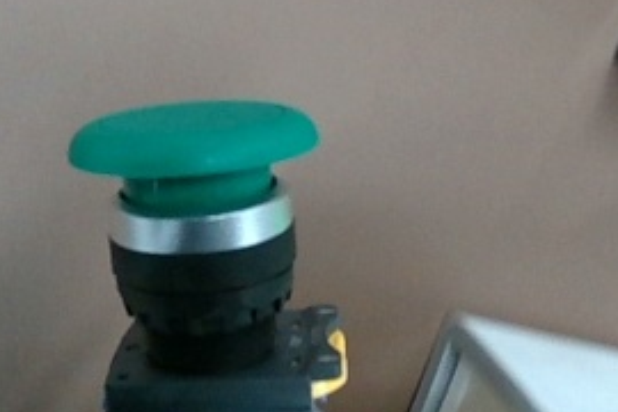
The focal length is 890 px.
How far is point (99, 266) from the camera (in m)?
0.376
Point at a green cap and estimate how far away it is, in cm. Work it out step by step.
Position in the image: (195, 140)
Edge pixels: (69, 159), (291, 159)
Size in the image = 291 - 69 = 222 px
True size ≈ 3.5 cm
Depth = focal length · true size / size in the image = 890 · 3.5 / 222 = 14.0 cm
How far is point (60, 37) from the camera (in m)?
0.343
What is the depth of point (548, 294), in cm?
42.1
